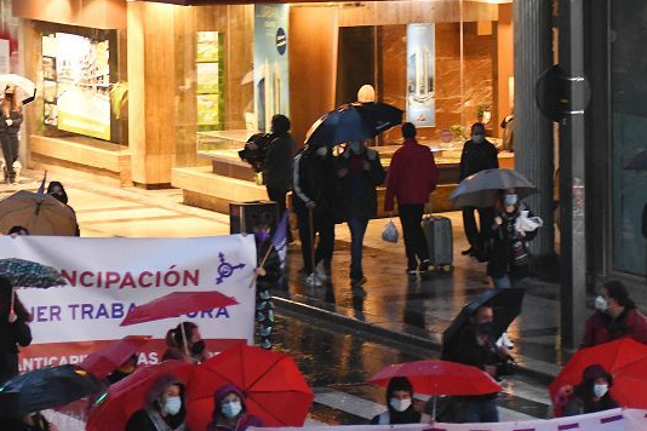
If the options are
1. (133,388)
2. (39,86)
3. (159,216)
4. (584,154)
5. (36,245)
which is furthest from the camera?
(39,86)

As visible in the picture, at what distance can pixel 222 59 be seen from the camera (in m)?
32.1

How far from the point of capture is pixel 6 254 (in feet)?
61.5

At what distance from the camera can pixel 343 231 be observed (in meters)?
29.4

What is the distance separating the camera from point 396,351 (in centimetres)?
2125

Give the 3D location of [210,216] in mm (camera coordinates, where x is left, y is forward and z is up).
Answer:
(1644, 30782, -8)

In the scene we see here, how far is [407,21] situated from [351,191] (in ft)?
25.2

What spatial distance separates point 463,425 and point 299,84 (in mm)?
18661

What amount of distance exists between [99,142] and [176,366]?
72.4ft

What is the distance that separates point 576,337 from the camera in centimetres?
2062

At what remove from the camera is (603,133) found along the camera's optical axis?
2403cm

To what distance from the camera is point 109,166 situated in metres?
34.4

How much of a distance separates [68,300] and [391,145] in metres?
12.9

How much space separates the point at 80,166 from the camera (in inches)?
1400

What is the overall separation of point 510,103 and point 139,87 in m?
5.72

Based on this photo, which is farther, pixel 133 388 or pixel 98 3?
pixel 98 3

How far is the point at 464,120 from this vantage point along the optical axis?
3223cm

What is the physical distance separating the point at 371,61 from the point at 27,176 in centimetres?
777

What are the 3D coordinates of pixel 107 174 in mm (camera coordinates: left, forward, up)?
(3544, 34696, 667)

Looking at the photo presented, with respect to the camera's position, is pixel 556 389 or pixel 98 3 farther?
pixel 98 3

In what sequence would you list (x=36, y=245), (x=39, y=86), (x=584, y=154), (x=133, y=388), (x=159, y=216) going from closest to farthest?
1. (x=133, y=388)
2. (x=36, y=245)
3. (x=584, y=154)
4. (x=159, y=216)
5. (x=39, y=86)

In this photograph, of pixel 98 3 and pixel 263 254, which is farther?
pixel 98 3

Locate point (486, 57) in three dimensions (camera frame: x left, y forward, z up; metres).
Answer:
(-2.47, 32.46, 2.40)
